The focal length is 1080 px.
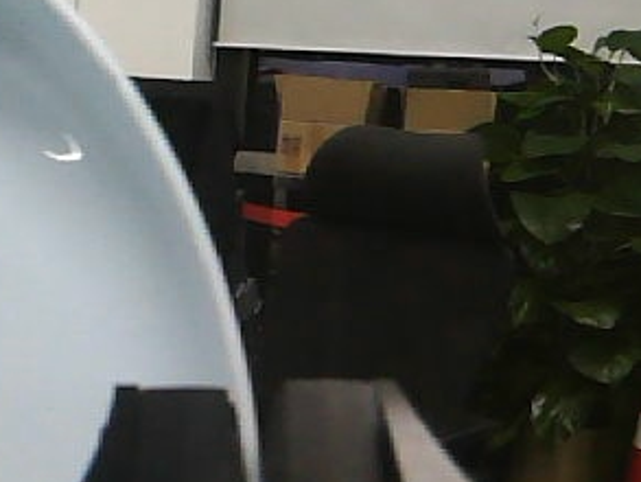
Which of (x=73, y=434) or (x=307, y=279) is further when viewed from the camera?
(x=307, y=279)

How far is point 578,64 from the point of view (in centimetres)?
268.6

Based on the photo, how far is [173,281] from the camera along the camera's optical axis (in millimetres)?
144

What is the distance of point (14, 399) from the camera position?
15.3cm

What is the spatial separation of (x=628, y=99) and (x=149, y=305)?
2608mm

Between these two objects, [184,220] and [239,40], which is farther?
[239,40]

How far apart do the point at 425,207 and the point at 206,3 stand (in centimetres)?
178.2

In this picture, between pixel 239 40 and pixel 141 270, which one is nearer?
pixel 141 270

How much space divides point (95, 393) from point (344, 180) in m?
1.739

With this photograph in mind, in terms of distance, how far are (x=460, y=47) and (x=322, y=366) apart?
162.8 cm

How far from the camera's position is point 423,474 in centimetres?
9.5

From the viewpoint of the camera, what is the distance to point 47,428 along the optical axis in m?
0.151

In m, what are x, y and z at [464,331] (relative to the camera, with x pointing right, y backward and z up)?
(0.232, -1.781, -0.145)

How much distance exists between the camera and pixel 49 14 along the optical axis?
0.455ft

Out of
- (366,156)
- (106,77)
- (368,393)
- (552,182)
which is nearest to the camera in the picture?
(368,393)

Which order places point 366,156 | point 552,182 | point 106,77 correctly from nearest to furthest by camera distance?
point 106,77 < point 366,156 < point 552,182

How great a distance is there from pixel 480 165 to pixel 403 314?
279mm

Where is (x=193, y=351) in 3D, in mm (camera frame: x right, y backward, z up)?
(-17, -143, -15)

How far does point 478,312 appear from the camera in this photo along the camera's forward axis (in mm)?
1783

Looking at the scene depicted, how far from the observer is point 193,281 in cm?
14.1

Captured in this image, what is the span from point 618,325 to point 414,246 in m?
0.863

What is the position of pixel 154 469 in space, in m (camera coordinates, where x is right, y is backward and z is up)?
(-0.015, -0.096, -0.020)

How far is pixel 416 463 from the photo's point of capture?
9.7cm
